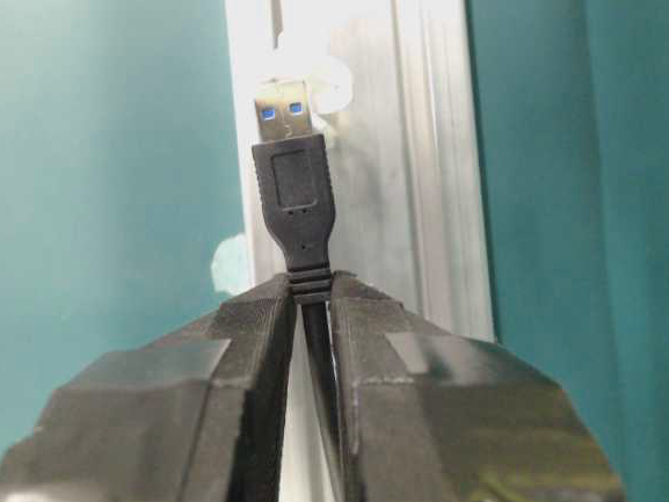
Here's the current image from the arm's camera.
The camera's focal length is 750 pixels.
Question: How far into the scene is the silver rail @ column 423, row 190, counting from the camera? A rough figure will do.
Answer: Close to 193 mm.

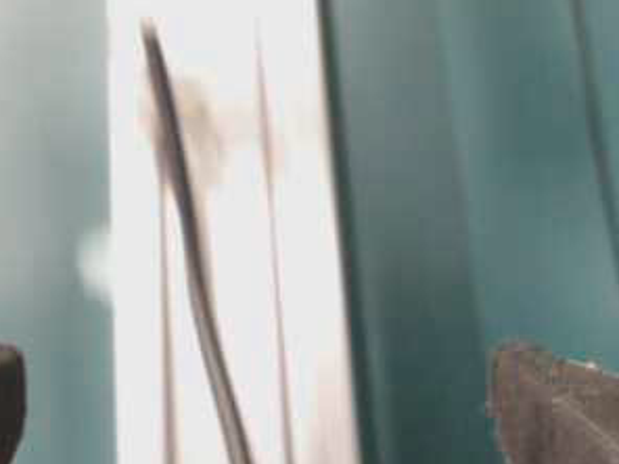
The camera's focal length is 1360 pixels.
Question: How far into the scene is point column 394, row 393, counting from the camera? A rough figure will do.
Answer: Close to 378 mm.

